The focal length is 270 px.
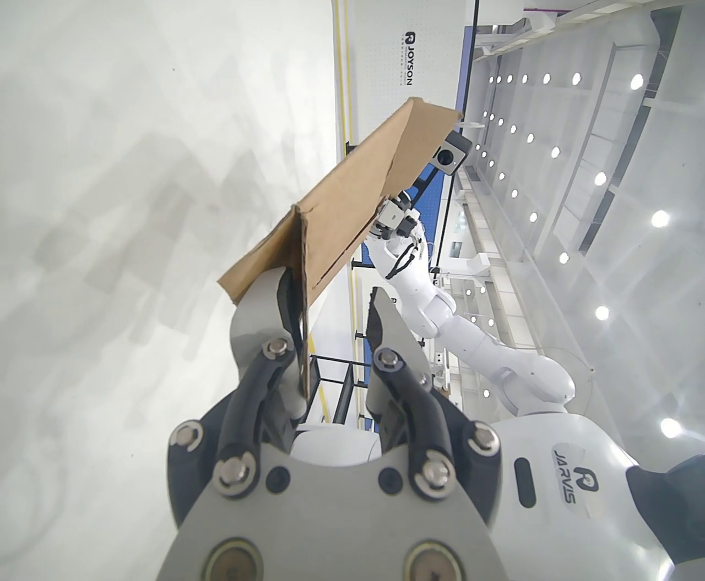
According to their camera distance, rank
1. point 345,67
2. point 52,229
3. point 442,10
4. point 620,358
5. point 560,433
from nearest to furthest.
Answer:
1. point 52,229
2. point 560,433
3. point 442,10
4. point 345,67
5. point 620,358

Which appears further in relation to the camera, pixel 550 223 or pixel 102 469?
pixel 550 223

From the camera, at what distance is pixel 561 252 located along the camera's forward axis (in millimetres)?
4414

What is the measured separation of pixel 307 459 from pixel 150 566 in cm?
38.6

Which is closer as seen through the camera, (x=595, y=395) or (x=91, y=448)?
(x=91, y=448)

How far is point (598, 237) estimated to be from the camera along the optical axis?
12.101ft

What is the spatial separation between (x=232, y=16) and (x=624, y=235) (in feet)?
16.57

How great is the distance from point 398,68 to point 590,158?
12.112 feet

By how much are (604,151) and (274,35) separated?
5409mm

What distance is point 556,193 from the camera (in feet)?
14.34

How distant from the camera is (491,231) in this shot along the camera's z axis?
591.7cm

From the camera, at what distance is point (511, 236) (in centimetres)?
549.8

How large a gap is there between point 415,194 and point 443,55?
8.668 feet

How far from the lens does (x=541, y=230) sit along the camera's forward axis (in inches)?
187.09

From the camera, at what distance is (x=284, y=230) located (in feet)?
0.35

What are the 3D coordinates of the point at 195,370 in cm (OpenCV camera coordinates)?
(-13.6, 7.2, 25.1)

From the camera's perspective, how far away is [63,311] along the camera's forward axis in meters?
0.14

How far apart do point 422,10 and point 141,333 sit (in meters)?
3.02

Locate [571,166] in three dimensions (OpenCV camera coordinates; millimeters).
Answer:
(3837, -2096, 4054)

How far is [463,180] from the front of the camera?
21.128ft

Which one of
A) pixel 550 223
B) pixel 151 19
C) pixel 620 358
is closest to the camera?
pixel 151 19

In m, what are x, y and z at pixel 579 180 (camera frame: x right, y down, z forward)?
(3.910, -1.854, 3.997)

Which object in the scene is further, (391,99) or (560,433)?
(391,99)
